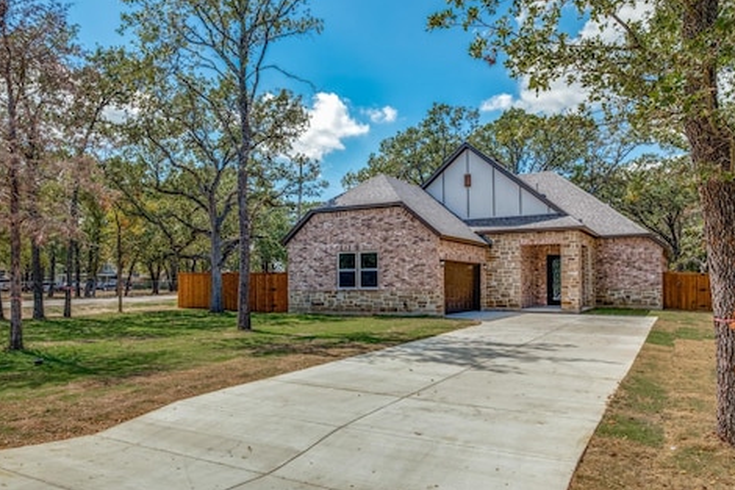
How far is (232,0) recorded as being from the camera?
16.7 m

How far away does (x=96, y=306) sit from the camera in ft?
92.9

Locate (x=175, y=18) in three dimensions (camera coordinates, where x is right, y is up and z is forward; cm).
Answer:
(-617, 723, 1692)

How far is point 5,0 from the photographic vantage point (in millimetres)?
10680

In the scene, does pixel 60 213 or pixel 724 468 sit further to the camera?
pixel 60 213

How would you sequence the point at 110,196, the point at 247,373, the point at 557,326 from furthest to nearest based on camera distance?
1. the point at 557,326
2. the point at 110,196
3. the point at 247,373

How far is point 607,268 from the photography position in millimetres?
24903

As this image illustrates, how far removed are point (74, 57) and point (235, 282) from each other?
601 inches

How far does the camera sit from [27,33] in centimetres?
1093

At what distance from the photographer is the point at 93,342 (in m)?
12.8

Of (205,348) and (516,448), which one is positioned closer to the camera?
(516,448)

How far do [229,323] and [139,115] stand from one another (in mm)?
9988

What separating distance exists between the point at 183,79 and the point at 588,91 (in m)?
16.2

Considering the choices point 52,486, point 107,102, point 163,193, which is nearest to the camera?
point 52,486

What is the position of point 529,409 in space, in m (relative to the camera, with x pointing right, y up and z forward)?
(1.96, -2.01, 6.53)

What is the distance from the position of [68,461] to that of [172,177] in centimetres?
2235

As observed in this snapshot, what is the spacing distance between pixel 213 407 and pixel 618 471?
440 centimetres

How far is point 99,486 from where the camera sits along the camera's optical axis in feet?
12.9

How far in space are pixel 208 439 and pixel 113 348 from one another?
7.66 m

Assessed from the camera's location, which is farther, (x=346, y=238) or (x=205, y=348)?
(x=346, y=238)

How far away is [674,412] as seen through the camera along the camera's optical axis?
663cm

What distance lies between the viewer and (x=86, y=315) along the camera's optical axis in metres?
21.5

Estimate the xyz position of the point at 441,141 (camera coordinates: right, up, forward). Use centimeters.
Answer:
(531, 750, 4005)
